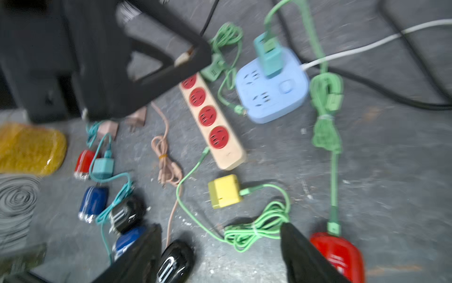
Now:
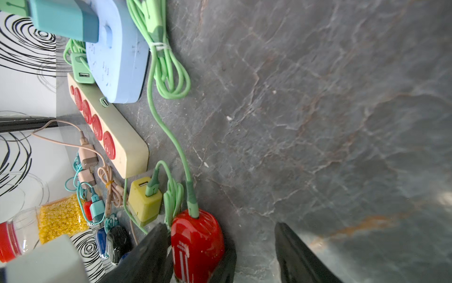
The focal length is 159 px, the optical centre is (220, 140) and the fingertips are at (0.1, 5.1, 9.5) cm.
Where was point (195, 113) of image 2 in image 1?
[317, 163]
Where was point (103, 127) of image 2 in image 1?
[219, 121]
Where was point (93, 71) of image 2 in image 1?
[241, 84]
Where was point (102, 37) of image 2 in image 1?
[278, 80]
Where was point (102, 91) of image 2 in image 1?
[245, 103]
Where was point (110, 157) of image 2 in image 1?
[214, 145]
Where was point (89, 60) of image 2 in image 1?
[241, 77]
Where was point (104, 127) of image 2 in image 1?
[220, 121]
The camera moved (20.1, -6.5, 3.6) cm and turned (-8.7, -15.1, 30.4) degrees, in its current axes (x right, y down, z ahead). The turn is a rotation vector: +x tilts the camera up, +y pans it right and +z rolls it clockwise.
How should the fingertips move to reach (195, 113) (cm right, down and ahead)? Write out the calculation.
In image 1: (317, 163)
Lens distortion: small
Without the rotation = (317, 163) rotated by (8.7, 15.1, -30.4) degrees = (379, 64)
Shift in x = 379 - 195 = 184 px
Pixels from centre = 379 - 220 = 159 px
Depth = (focal length * move right - pixels from centre * move ahead) / shift = (159 * 20.1 - 159 * 3.6) / 184 = (3195.9 - 572.4) / 184 = 2623.5 / 184 = 14.3 cm
Right of the camera = (x - centre x) * depth / focal length = (195 - 220) * 14.3 / 159 = -2.2 cm
Down from the camera = (y - centre y) * depth / focal length = (113 - 140) * 14.3 / 159 = -2.4 cm
From the fingertips = (right, down, depth) - fingertips = (-2.2, -2.4, 14.3) - (0.1, 5.1, 9.5) = (-2.3, -7.5, 4.8) cm
Is that point where the fingertips would close? no
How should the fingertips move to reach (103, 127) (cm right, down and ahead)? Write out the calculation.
In image 1: (219, 121)
Lens distortion: small
Without the rotation = (219, 121) rotated by (8.7, 15.1, -30.4) degrees = (244, 88)
Shift in x = 244 - 103 = 141 px
Pixels from centre = 244 - 220 = 24 px
Depth = (focal length * move right - pixels from centre * move ahead) / shift = (159 * 20.1 - 24 * 3.6) / 141 = (3195.9 - 86.4) / 141 = 3109.5 / 141 = 22.1 cm
Right of the camera: about -16.4 cm
Down from the camera: about -1.7 cm
From the fingertips = (right, down, depth) - fingertips = (-16.4, -1.7, 22.1) - (0.1, 5.1, 9.5) = (-16.5, -6.8, 12.6) cm
Is that point where the fingertips would close? no
